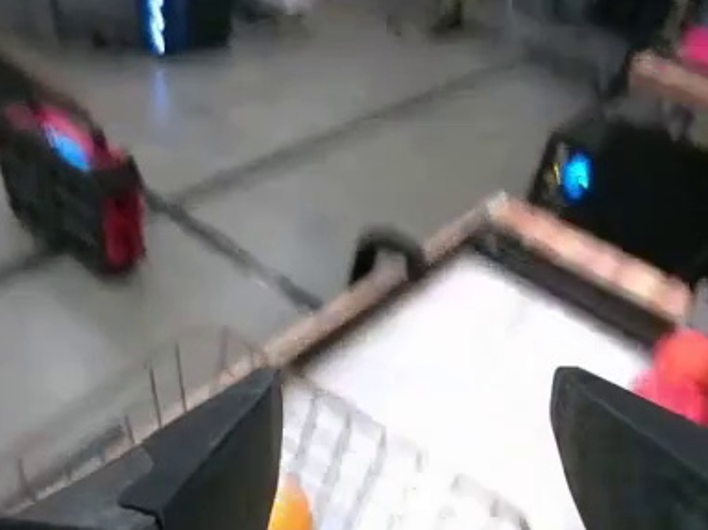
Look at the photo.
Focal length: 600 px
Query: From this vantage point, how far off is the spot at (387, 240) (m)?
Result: approx. 0.75 meters
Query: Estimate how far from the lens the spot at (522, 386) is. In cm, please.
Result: approx. 63 centimeters
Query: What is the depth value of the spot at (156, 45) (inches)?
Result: approx. 133 inches
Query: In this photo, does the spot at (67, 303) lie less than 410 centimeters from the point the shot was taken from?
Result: yep
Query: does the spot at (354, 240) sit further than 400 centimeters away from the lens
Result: nope
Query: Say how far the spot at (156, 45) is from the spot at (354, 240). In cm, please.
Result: approx. 188 centimeters
